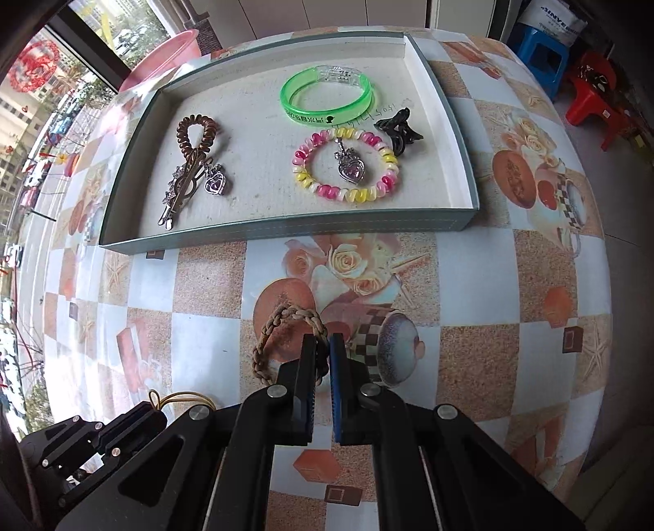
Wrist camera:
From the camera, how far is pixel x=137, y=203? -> 0.20 metres
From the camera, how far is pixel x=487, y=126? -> 0.15 metres
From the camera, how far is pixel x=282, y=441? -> 0.07 metres
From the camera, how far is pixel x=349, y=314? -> 0.15 metres
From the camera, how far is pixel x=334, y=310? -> 0.15 metres
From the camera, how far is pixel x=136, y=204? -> 0.20 metres
